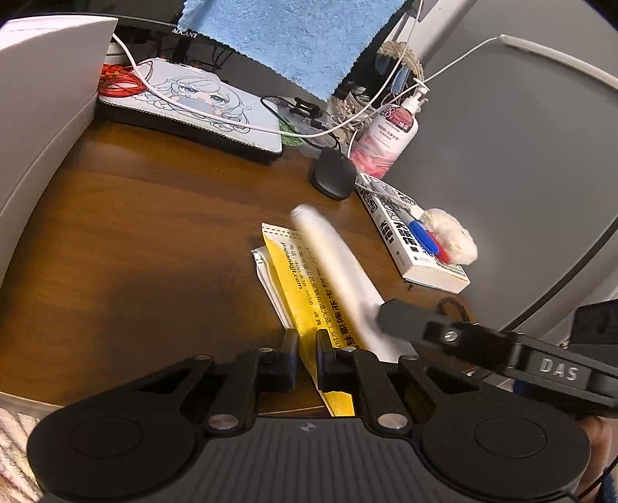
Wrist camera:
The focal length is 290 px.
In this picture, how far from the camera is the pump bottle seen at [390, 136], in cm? 41.9 cm.
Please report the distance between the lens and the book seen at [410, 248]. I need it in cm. 31.0 cm.
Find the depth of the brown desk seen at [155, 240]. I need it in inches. 6.6 in.
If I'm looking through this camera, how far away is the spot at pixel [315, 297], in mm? 183 mm.
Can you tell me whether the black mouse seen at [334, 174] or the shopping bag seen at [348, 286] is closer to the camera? The shopping bag.
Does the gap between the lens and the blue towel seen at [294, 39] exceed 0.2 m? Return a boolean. True
